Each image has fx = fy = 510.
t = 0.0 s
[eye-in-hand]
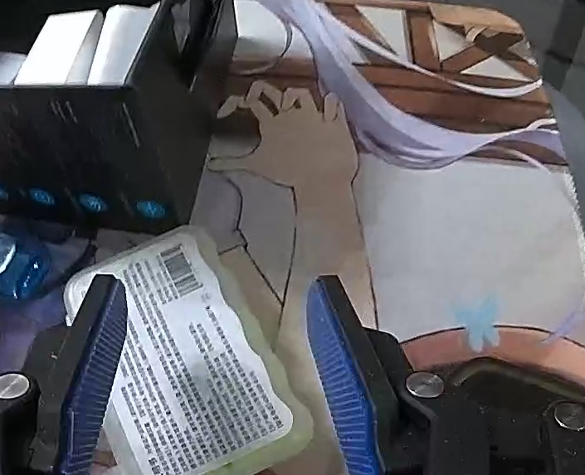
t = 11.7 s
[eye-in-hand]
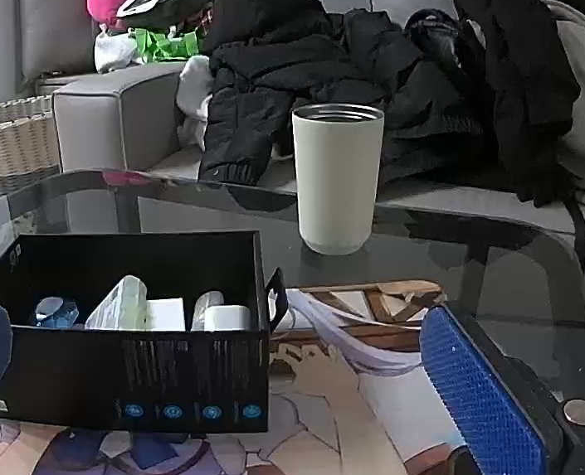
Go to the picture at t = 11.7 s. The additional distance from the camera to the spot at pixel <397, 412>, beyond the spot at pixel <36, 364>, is 4.8 centimetres.
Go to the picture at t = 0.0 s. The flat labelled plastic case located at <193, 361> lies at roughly 14.1 centimetres from the camera.
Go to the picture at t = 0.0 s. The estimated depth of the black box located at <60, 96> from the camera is 12.2 centimetres.
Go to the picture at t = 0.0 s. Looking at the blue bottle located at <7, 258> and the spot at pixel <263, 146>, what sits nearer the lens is the blue bottle located at <7, 258>.
